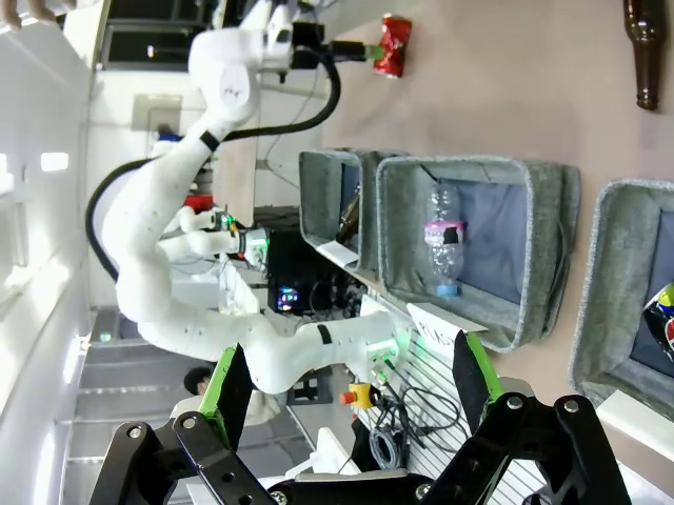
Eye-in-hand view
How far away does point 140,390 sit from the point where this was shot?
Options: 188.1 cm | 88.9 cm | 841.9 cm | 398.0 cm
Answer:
398.0 cm
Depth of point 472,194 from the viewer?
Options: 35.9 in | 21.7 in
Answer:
21.7 in
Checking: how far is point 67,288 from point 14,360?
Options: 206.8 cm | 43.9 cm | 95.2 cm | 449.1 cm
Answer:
206.8 cm
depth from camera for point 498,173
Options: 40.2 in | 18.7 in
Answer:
18.7 in
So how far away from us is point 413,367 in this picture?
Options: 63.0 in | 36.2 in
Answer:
36.2 in
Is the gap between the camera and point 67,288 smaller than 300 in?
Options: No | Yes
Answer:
Yes
